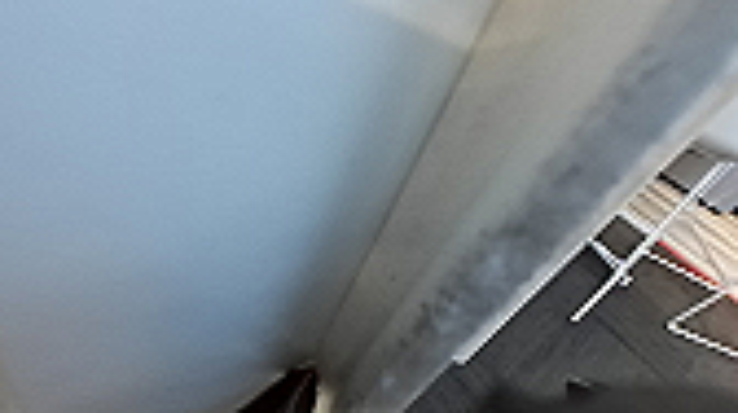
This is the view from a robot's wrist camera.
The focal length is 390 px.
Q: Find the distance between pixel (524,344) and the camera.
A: 1.43m.
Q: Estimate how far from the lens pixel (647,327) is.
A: 1.71m.
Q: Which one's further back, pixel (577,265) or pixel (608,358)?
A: Pixel (577,265).
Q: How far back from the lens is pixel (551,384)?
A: 1.33m.
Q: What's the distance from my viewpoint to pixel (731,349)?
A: 1.77m.
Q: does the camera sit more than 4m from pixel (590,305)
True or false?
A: False.
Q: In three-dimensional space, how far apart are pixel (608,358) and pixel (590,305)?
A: 0.25m.
